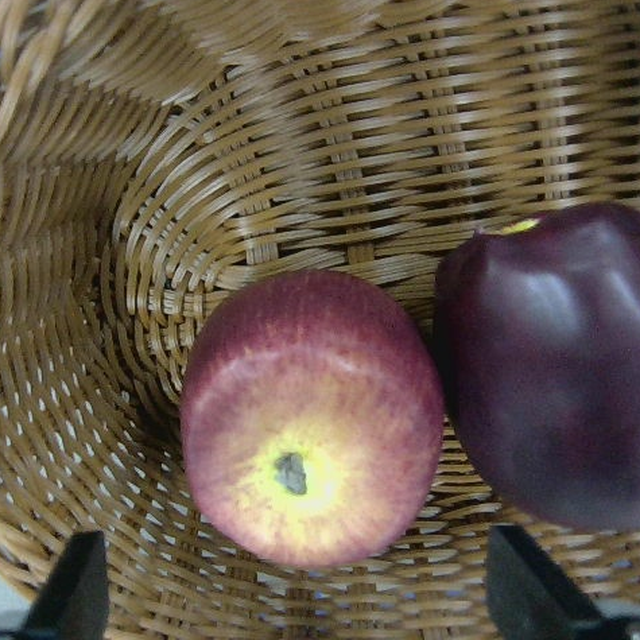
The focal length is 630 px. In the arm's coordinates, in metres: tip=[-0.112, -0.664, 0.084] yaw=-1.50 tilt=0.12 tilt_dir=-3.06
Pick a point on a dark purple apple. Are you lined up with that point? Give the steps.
Dark purple apple: pixel (554, 320)
Spot straight below the gripper: (292, 539)
Error right in the picture ≈ 0.066 m
Error up in the picture ≈ 0.054 m
Picture right, in the arm's axes = (cos(yaw), sin(yaw)) = (cos(-1.50), sin(-1.50)) = (0.071, -0.997)
Picture up, in the arm's axes = (-sin(yaw), cos(yaw)) = (0.997, 0.071)
Move = error right × picture right + error up × picture up = 0.066 × (0.071, -0.997) + 0.054 × (0.997, 0.071) = (0.059, -0.062) m
Goal = tip + move = (-0.112, -0.664) + (0.059, -0.062) = (-0.053, -0.726) m
Distance to move = √(0.059² + (-0.062)²) = 0.086 m
Lined up (within 0.02 m)? 0.086 ≥ 0.02, so no
